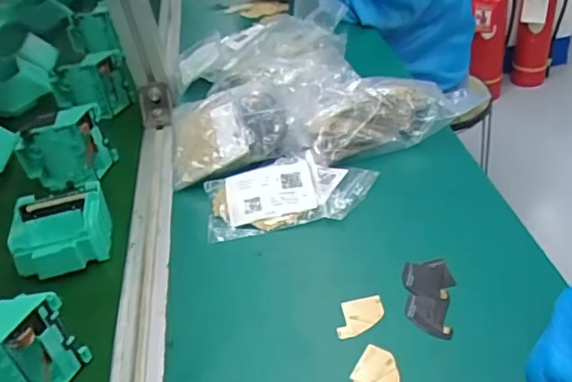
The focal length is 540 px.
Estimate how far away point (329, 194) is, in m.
0.500
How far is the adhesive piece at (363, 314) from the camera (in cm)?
40.4
